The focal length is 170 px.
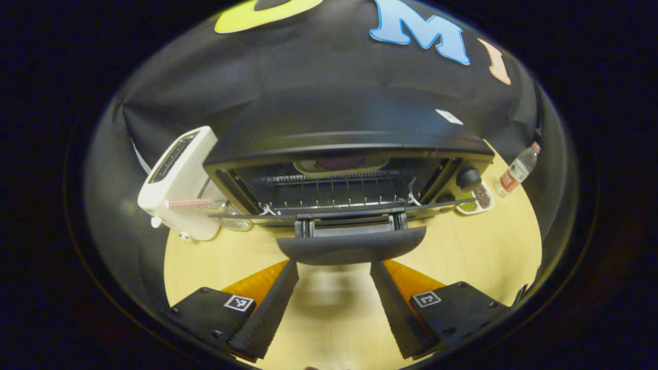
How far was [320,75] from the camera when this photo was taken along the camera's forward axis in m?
0.359

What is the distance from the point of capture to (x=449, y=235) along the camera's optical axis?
0.235 meters

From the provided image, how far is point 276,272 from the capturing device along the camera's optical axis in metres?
0.114

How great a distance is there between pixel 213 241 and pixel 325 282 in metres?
0.245

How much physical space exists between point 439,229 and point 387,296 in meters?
0.231

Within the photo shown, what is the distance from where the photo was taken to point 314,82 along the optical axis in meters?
0.379

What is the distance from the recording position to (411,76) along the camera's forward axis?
0.346 metres

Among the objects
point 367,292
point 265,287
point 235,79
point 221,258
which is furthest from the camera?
point 235,79

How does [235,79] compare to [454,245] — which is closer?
[454,245]

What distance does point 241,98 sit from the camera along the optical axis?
380mm

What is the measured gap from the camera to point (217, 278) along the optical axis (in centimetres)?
21.3

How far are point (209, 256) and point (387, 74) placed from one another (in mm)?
694

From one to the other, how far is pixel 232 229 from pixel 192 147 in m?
0.202

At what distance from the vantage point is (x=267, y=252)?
24.9 cm

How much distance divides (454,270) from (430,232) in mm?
100

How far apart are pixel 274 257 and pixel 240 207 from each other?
0.114m

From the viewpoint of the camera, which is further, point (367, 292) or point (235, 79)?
point (235, 79)

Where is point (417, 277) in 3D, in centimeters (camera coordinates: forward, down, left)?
(9.2, 7.5, -6.6)

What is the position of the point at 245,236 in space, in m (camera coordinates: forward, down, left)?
(0.273, 0.103, 0.158)

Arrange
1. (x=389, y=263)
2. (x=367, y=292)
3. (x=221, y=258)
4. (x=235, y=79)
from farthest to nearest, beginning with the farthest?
(x=235, y=79)
(x=221, y=258)
(x=367, y=292)
(x=389, y=263)

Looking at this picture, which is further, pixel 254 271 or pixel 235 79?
pixel 235 79

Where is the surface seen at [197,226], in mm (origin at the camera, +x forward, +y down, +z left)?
(252, 90, 275)

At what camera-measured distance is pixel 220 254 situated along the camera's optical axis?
24.8 centimetres
